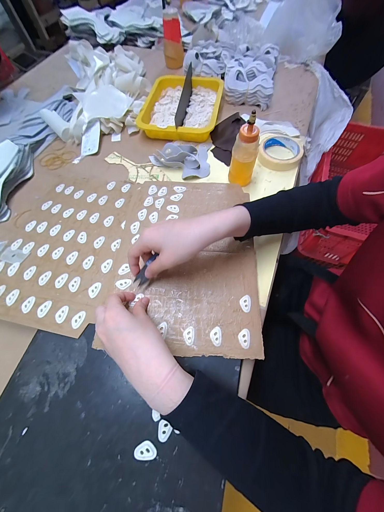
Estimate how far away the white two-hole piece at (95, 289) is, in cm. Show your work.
Edge pixels: (99, 282), (90, 298)
Physical span ≈ 3.0 cm
Span in pixels = √((99 − 90)² + (298 − 282)²) = 18 px
Focal length ≈ 200 px
Distance from the camera = focal length × physical span ÷ span in pixels = 200 × 3.0 ÷ 18 = 33.3 cm
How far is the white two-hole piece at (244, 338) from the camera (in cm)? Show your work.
Edge pixels: (243, 329), (245, 349)
Physical span ≈ 2.9 cm
Span in pixels = √((245 − 243)² + (349 − 329)²) = 20 px
Distance from the camera = focal length × physical span ÷ span in pixels = 200 × 2.9 ÷ 20 = 29.0 cm
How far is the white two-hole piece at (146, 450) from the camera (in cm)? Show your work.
Edge pixels: (134, 451), (157, 451)
Physical span ≈ 2.8 cm
Span in pixels = 157 − 134 = 23 px
Distance from the camera = focal length × physical span ÷ span in pixels = 200 × 2.8 ÷ 23 = 24.3 cm
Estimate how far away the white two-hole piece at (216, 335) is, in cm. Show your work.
Edge pixels: (216, 326), (216, 346)
Physical span ≈ 3.0 cm
Span in pixels = 346 − 326 = 20 px
Distance from the camera = focal length × physical span ÷ span in pixels = 200 × 3.0 ÷ 20 = 30.0 cm
